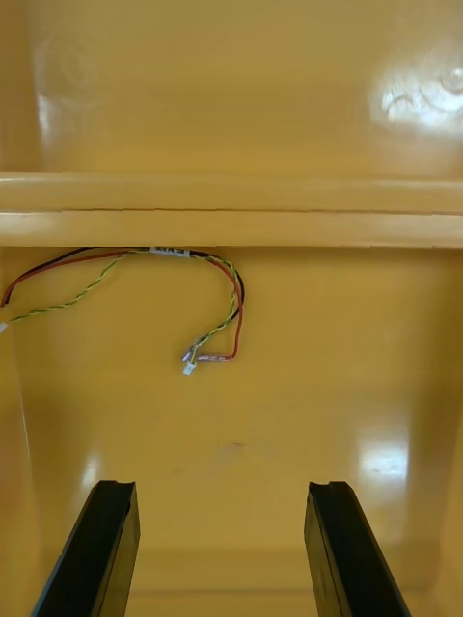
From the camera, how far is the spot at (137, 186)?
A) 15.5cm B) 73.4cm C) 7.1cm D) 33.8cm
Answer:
A) 15.5cm
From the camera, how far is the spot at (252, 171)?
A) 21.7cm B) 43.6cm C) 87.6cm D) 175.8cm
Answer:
A) 21.7cm
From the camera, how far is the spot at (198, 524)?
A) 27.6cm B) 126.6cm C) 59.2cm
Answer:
A) 27.6cm
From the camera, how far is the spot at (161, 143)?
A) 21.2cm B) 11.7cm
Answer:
A) 21.2cm
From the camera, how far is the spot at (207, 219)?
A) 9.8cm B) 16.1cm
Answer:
B) 16.1cm
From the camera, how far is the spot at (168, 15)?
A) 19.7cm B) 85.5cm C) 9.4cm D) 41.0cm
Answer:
A) 19.7cm
